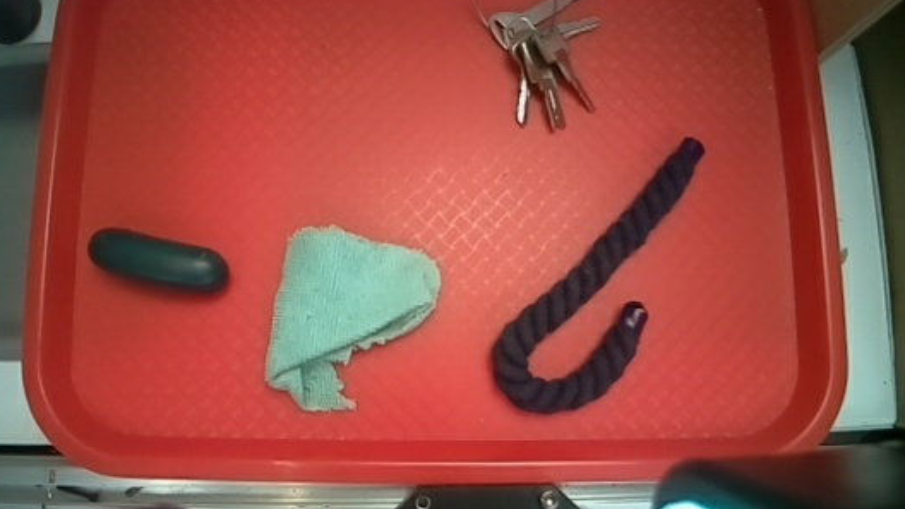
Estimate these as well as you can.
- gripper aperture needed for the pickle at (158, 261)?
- About 22 millimeters.
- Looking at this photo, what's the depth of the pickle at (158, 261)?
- About 274 millimeters.
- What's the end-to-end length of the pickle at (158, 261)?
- About 73 millimeters.
